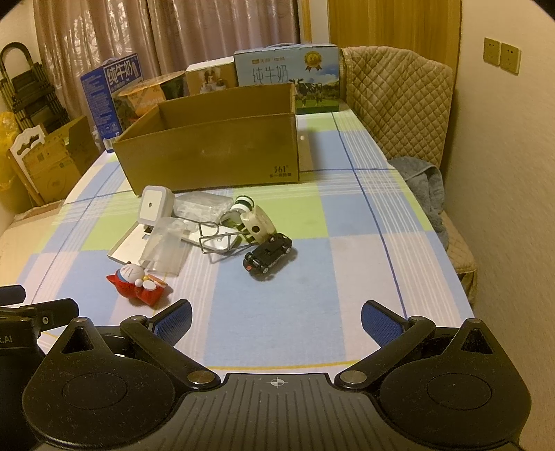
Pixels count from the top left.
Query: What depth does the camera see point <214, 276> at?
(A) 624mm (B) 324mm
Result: B
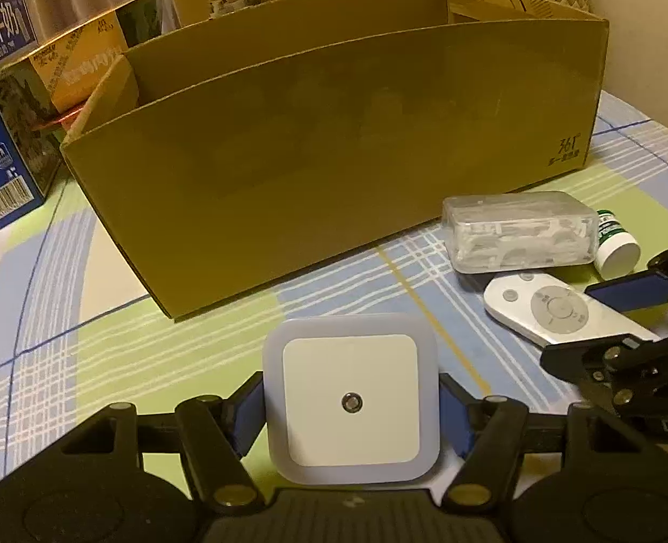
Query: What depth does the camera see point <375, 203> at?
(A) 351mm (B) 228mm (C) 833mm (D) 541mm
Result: B
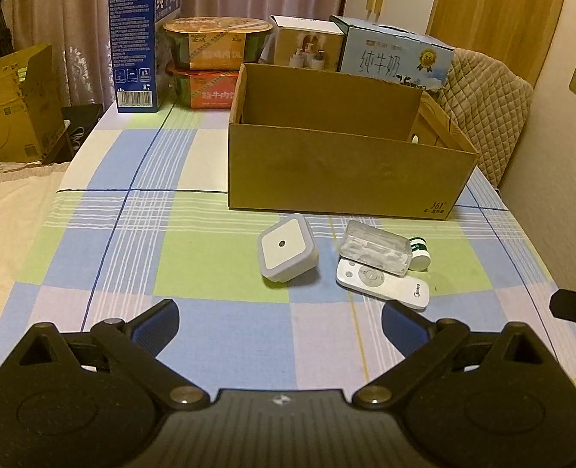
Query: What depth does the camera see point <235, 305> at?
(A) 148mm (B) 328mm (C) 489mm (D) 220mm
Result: B
